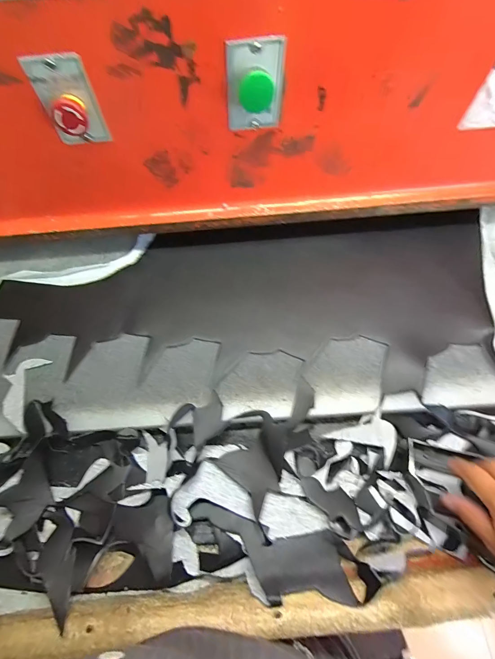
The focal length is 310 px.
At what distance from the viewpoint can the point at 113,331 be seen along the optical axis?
492 millimetres

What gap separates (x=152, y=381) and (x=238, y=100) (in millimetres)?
379

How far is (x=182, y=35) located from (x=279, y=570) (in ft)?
1.905

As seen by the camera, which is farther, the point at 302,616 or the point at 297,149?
the point at 297,149

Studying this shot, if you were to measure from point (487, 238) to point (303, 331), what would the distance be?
1.254 feet

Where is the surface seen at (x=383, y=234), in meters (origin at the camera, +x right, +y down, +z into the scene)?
(0.227, -0.160, 0.532)

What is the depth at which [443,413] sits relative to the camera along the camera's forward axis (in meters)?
0.446

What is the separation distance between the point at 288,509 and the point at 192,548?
128mm

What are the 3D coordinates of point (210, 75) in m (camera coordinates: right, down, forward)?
(-0.042, -0.279, 0.335)

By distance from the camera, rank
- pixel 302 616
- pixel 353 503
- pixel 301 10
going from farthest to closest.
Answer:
pixel 353 503, pixel 302 616, pixel 301 10

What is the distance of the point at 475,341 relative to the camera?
1.606 ft

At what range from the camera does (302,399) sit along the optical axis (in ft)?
1.457

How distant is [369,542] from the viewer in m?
0.379

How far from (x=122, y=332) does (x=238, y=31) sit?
40.2 cm

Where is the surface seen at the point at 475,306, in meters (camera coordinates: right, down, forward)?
(0.358, -0.037, 0.508)

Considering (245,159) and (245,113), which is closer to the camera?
(245,113)

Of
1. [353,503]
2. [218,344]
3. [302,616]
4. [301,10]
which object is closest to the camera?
[301,10]

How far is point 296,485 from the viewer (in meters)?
0.410

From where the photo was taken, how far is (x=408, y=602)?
1.107 feet

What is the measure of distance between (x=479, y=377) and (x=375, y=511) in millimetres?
243

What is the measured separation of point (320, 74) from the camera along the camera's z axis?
1.147ft

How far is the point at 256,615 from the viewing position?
336 mm
